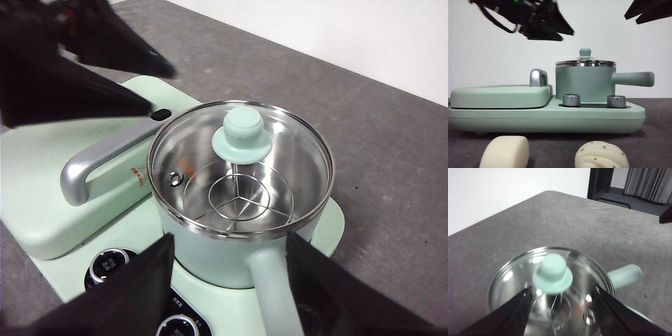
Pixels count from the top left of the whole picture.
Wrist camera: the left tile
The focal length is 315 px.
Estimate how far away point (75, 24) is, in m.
0.220
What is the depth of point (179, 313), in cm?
26.4
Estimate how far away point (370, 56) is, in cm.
62.8
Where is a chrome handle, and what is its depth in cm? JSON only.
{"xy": [105, 148], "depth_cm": 29.6}
